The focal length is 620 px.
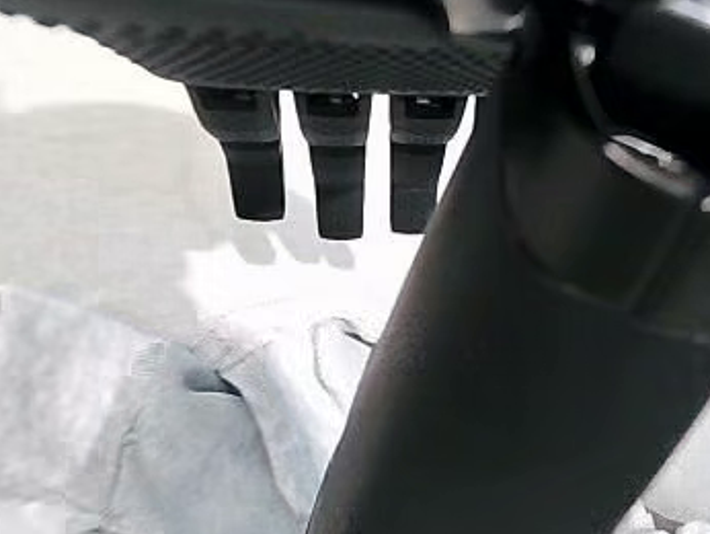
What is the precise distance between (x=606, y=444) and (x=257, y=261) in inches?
7.12

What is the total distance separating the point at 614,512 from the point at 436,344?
32 mm

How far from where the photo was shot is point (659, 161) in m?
0.052

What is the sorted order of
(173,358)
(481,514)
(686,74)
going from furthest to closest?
(173,358) → (481,514) → (686,74)

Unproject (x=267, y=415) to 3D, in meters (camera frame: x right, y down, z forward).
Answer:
(-0.028, 0.049, 0.202)

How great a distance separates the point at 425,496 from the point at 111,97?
199mm

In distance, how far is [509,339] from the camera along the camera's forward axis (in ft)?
0.206

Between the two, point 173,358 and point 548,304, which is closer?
point 548,304

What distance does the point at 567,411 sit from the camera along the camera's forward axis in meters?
0.065

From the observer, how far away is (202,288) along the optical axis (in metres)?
0.222

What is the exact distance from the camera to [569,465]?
0.226 feet

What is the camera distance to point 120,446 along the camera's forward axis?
175 mm

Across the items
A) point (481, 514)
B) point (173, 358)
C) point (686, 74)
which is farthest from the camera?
point (173, 358)

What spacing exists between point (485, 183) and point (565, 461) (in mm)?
33

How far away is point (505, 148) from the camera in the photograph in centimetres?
5.7

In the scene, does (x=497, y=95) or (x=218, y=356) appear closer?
(x=497, y=95)

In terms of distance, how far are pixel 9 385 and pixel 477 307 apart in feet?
0.493

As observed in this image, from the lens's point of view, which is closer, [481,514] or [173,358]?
[481,514]

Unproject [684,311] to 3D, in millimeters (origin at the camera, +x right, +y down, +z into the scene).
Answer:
(30, 4, 55)

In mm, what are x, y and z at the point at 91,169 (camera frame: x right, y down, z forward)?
(-88, -32, 218)

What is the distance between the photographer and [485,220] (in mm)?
61

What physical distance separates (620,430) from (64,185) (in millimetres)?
197

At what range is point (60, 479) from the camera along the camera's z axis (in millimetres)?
169
